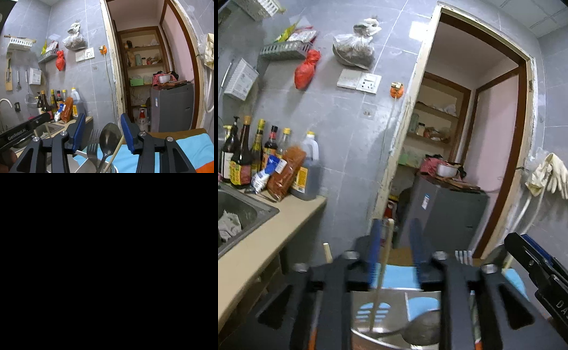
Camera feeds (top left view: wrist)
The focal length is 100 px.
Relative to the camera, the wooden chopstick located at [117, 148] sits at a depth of 11 cm.
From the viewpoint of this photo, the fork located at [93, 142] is 14 cm away.
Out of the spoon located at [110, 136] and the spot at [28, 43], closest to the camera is the spoon located at [110, 136].
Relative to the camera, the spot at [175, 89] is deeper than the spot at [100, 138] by 70 cm.
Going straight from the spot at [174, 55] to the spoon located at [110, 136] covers 170 cm.
